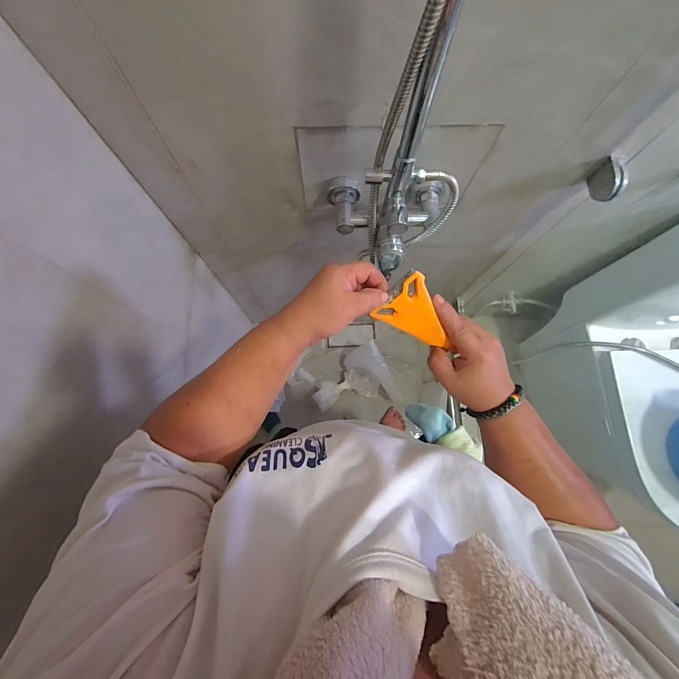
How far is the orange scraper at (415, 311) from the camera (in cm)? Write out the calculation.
Edges: (395, 294), (450, 349)
True size: about 7.4 cm
Size in pixels = sqrt((450 - 395)^2 + (349 - 294)^2) = 78 px
Focal length: about 330 px
Distance from the camera = focal length * true size / size in pixels = 330 * 7.4 / 78 = 31.3 cm
